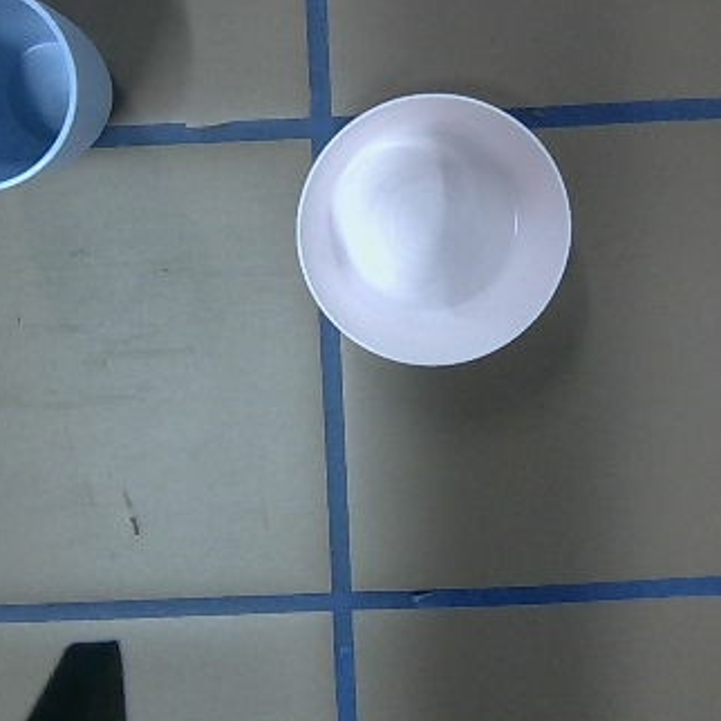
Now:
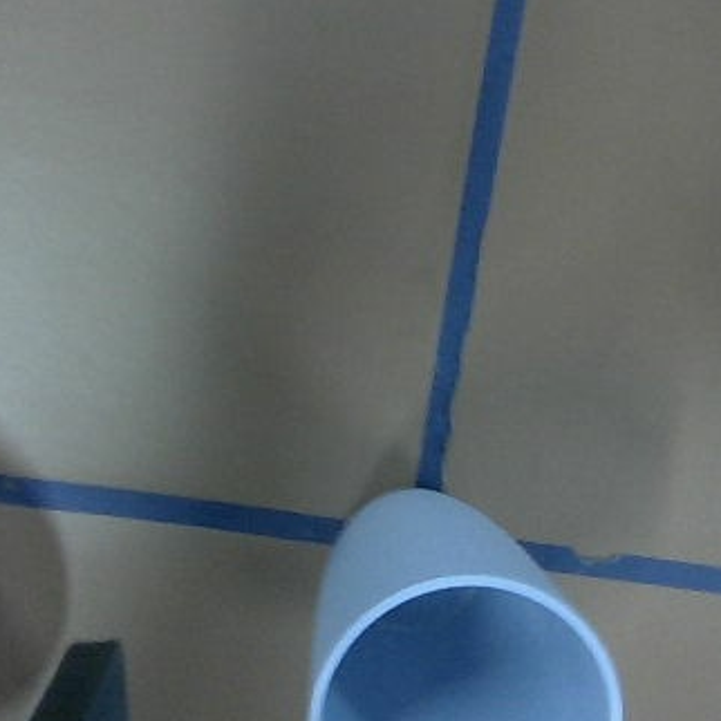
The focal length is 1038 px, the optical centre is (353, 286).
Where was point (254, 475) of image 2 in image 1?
[710, 75]
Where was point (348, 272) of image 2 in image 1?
out of view
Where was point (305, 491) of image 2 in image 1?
out of view
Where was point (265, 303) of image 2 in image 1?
out of view
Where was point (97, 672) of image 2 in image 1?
on the gripper
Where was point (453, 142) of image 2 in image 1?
out of view
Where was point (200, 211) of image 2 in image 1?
out of view
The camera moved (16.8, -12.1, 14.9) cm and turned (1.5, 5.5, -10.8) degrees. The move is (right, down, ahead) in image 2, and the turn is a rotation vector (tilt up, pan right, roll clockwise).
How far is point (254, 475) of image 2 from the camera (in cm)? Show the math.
Match in image 1: (710, 75)
Lens distortion: small
With the camera's turn undone = (710, 75) rotated by (-1.5, -5.5, 10.8) degrees = (630, 168)
Shift in x = 630 - 254 = 376 px
Pixels from centre = 630 - 353 = 277 px
Depth = (focal length * move right - pixels from centre * move ahead) / shift = (1038 * 16.8 - 277 * 14.9) / 376 = (17438.4 - 4127.3) / 376 = 13311.1 / 376 = 35.4 cm
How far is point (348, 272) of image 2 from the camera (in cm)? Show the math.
Match in image 1: out of view, so can't triangulate
Estimated depth: about 34.4 cm
